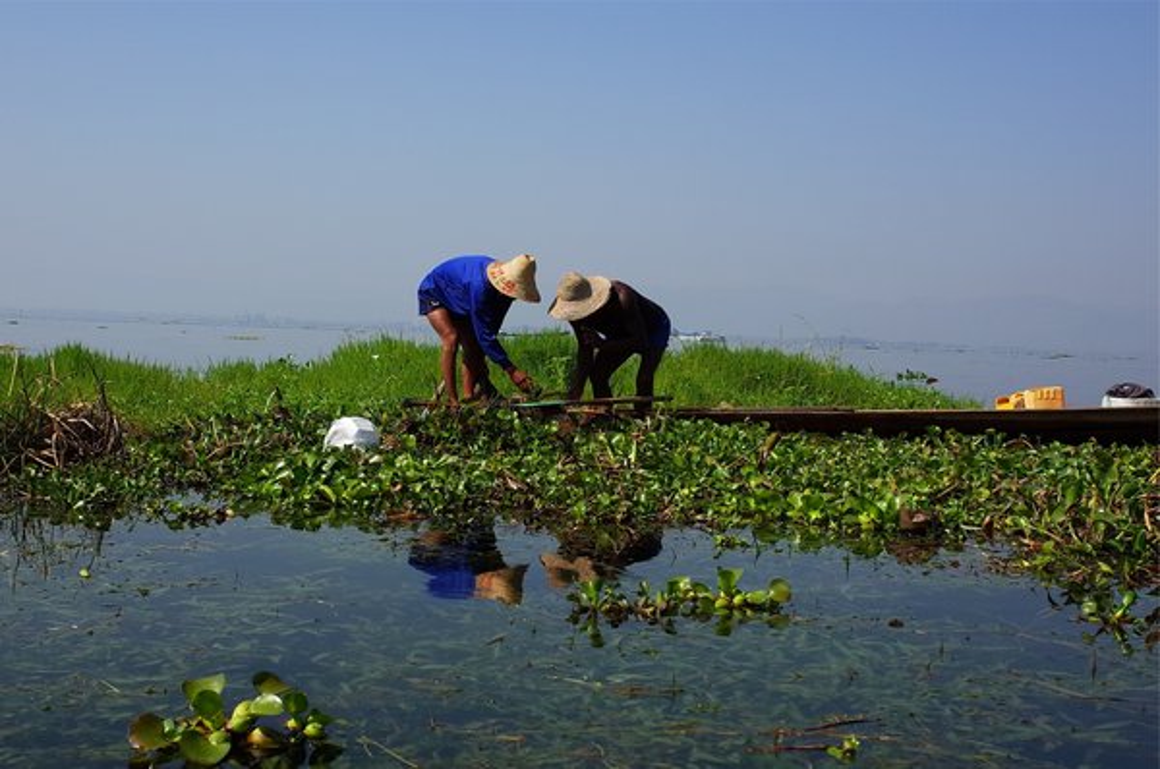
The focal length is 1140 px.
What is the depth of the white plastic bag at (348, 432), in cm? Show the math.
Edge pixels: (324, 435), (379, 436)
Real size ≈ 39.8 cm
Size in the image = √((379 − 324)² + (436 − 435)²) = 55 px
Depth = focal length × real size ÷ size in the image = 1140 × 39.8 ÷ 55 = 824.9 cm
